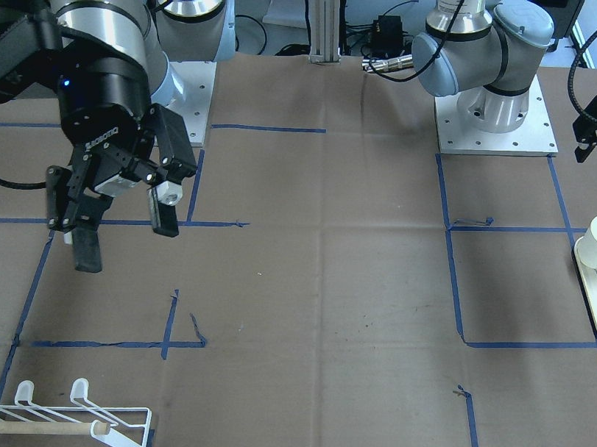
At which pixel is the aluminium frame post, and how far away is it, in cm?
(324, 15), 109.0 cm
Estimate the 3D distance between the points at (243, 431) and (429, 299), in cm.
38.0
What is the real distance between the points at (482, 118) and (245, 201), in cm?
52.4
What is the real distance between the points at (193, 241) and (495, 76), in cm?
63.8
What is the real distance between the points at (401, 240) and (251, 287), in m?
0.29
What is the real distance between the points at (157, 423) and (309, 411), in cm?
22.9
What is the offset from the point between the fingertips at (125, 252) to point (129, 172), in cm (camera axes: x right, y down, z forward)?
0.2, -6.6, 0.2
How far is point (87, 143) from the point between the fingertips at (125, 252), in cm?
10.7
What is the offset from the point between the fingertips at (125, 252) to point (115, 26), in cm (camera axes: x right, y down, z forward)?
-2.1, -19.8, 2.7
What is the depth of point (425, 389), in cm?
82.8
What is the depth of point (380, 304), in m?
0.90
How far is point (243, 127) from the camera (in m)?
1.09
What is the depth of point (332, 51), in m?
1.16
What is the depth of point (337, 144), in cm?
107.9
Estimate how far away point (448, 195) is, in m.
1.03
